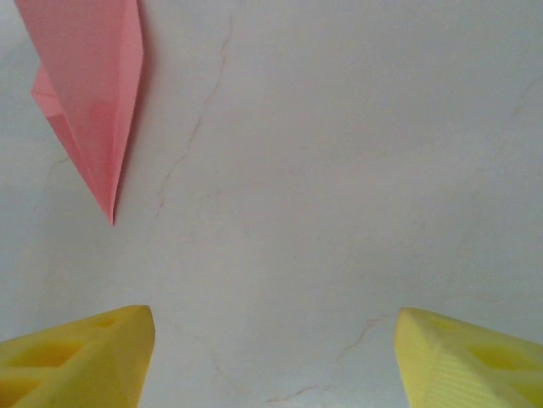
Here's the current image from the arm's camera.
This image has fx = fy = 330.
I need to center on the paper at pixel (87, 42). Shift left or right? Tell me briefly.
left

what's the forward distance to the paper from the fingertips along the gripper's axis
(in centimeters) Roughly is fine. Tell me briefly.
22 centimeters from the fingertips.

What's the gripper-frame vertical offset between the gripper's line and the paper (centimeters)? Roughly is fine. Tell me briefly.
7 centimeters up.

